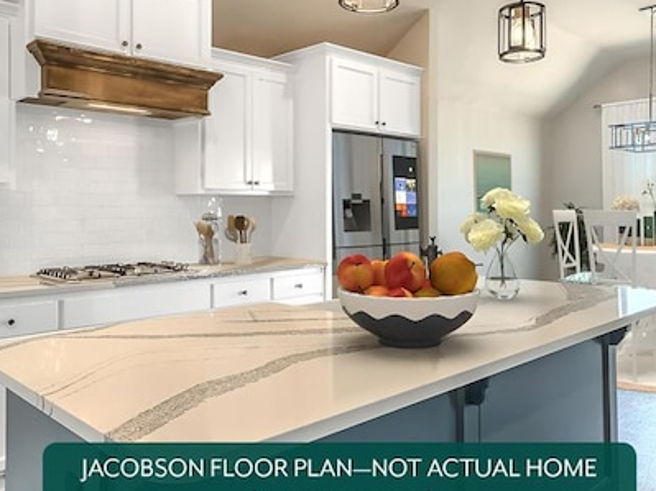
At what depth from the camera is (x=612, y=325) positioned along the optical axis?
182cm

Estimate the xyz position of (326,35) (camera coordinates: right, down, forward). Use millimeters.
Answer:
(-10, -1555, 4543)

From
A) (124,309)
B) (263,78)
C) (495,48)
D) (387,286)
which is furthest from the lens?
(495,48)

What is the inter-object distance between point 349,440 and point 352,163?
2914mm

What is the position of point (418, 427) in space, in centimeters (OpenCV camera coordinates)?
(23, 47, 163)

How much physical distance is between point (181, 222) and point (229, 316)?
2.22 metres

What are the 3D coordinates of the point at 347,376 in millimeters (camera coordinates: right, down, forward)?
(41, 262, 1269)

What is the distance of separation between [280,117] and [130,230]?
1.24 meters

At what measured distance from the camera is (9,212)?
3328mm

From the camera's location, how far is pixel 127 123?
374 centimetres

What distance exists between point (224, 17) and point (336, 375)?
334 cm

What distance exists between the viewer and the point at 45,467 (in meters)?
1.42

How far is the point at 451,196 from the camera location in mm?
5875

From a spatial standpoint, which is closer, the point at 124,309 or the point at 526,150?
the point at 124,309

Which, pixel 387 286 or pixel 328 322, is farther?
pixel 328 322

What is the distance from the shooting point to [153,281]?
130 inches

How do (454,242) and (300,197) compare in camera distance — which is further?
(454,242)

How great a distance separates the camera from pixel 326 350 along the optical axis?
59.1 inches

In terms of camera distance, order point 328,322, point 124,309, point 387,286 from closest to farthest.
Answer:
point 387,286 < point 328,322 < point 124,309

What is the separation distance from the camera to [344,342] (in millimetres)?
1586

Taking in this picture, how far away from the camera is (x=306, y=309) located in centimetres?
208

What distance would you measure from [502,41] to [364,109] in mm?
1922

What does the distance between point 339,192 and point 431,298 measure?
2795 millimetres
